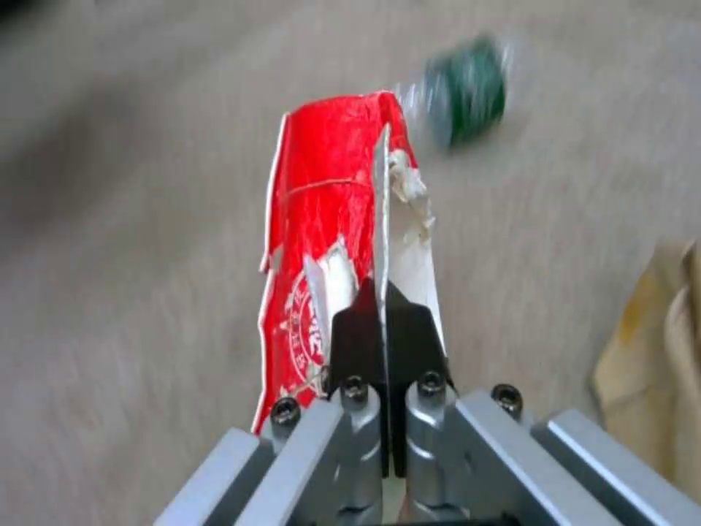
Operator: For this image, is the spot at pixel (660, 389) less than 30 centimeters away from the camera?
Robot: yes
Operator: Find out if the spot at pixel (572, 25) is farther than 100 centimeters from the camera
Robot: no
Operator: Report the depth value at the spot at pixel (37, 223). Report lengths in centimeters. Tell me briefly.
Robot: It's roughly 34.9 centimeters from the lens.
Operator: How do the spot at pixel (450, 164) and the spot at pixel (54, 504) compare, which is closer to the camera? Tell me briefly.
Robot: The spot at pixel (54, 504) is nearer the lens.
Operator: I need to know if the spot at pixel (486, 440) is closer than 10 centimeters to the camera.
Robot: yes
